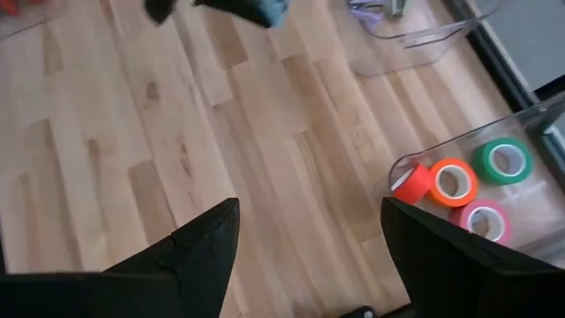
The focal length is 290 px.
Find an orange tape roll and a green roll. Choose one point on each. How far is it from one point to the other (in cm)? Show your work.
Orange tape roll: pixel (450, 166), depth ≈ 36.4 cm
Green roll: pixel (507, 147), depth ≈ 36.8 cm
Difference in the image plane ≈ 8.1 cm
Depth difference = 36.8 - 36.4 = 0.4 cm
Distance = √(difference in the image plane² + depth difference²) = √(8.1² + 0.4²) = 8.1 cm
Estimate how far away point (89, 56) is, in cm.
44.3
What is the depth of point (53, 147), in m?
0.411
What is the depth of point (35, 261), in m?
0.376
